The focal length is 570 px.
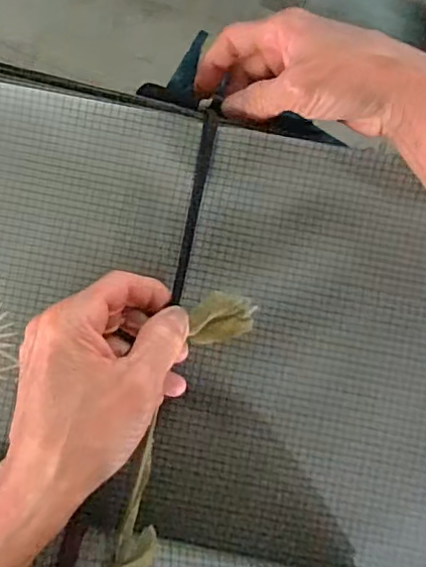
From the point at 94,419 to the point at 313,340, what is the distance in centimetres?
14.7

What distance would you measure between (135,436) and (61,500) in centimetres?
4.1

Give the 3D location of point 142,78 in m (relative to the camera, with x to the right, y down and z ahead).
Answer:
(-0.052, -0.155, 0.402)

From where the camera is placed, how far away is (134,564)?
1.065 feet

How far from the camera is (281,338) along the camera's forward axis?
0.362 metres

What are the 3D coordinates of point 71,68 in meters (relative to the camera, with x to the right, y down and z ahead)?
(-0.106, -0.161, 0.397)

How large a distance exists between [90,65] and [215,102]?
117 millimetres

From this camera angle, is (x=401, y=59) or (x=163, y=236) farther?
(x=163, y=236)

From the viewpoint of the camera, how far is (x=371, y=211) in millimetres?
353

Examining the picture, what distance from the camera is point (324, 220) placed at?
1.156ft

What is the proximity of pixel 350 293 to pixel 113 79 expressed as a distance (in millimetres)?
224

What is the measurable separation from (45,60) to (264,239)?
0.699 ft

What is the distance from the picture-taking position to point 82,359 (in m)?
0.285

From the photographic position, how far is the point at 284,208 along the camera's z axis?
34.7 centimetres

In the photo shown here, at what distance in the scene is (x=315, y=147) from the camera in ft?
1.115

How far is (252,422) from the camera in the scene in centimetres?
36.7

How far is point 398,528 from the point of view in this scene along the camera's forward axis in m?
0.384

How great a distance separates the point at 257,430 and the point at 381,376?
81 mm

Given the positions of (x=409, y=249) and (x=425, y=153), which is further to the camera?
(x=409, y=249)

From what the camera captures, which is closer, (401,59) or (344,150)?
(401,59)

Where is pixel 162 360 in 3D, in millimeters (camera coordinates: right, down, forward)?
(-26, 34, 296)
